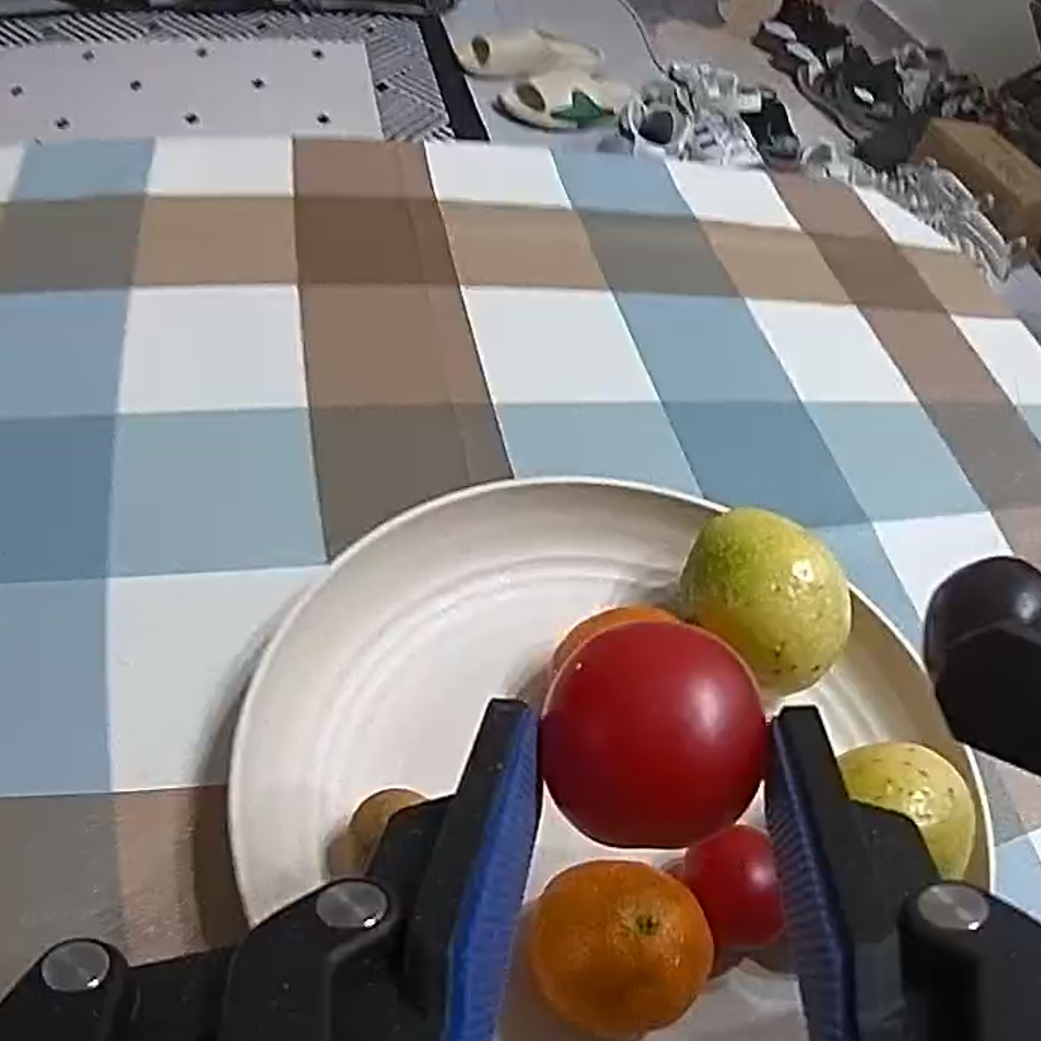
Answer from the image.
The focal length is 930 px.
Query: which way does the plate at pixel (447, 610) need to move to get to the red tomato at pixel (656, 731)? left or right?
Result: right
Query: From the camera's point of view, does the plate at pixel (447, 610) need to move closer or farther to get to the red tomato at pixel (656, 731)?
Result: closer
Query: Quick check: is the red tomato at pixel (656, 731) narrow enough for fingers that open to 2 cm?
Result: no
